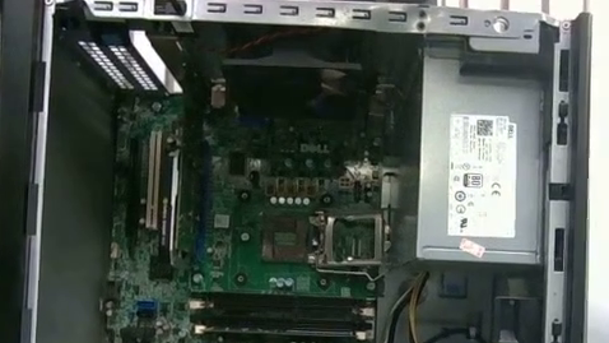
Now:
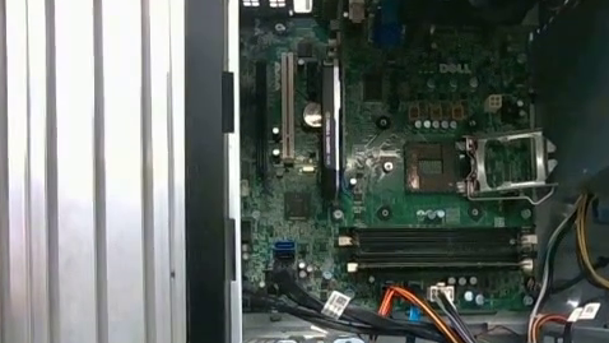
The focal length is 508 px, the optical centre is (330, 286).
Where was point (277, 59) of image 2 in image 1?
[150, 134]
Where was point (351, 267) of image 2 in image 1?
[198, 329]
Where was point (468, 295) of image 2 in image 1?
out of view
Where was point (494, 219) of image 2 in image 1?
[341, 290]
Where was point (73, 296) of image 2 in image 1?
out of view
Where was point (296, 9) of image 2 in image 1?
[170, 91]
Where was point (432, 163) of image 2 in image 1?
[286, 235]
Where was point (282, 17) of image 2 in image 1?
[158, 97]
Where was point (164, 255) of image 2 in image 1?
hidden
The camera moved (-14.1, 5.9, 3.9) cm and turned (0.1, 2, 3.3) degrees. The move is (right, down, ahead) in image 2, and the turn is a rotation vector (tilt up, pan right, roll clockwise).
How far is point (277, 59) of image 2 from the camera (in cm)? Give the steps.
In image 1: (150, 134)
Lens distortion: small
Without the rotation = (150, 134) rotated by (-0.1, -2, -3.3) degrees = (121, 144)
Parallax in x = 121 - 277 = -156 px
Pixels from centre = 121 - 330 = -209 px
Depth = (focal length × move right - pixels from centre × move ahead) / parallax = (508 × (-14.1) - (-209) × 3.9) / (-156) = (-7162.8 - (-815.1)) / (-156) = -6347.7 / (-156) = 40.7 cm
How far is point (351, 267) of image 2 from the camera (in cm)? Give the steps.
In image 1: (198, 329)
Lens distortion: small
Without the rotation = (198, 329) rotated by (-0.1, -2, -3.3) degrees = (182, 338)
Parallax in x = 182 - 351 = -169 px
Pixels from centre = 182 - 330 = -148 px
Depth = (focal length × move right - pixels from centre × move ahead) / parallax = (508 × (-14.1) - (-148) × 3.9) / (-169) = (-7162.8 - (-577.2)) / (-169) = -6585.6 / (-169) = 39.0 cm
